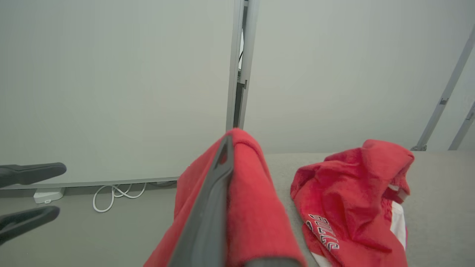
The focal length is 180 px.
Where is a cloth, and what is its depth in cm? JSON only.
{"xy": [347, 188], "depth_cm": 23.6}
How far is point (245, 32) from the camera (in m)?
0.607
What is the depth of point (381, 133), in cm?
92.8
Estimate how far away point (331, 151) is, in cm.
90.6
